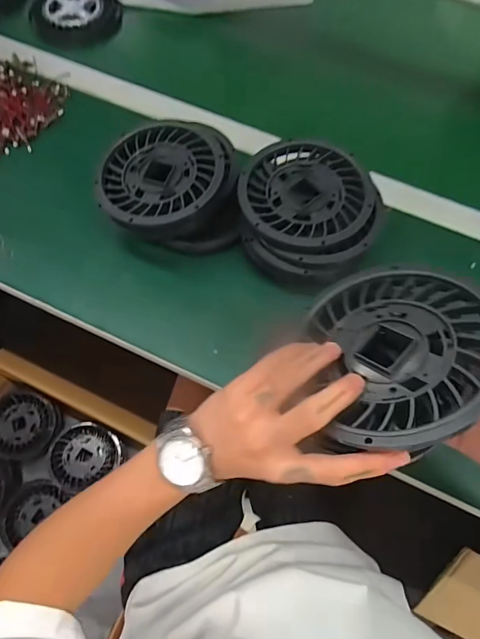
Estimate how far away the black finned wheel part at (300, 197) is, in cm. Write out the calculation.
Edges: (238, 199), (380, 199)
True size ~ 14.6 cm
Size in the image = 380 - 238 = 142 px
Focal length ~ 390 px
Distance from the camera = focal length * true size / size in the image = 390 * 14.6 / 142 = 40.1 cm
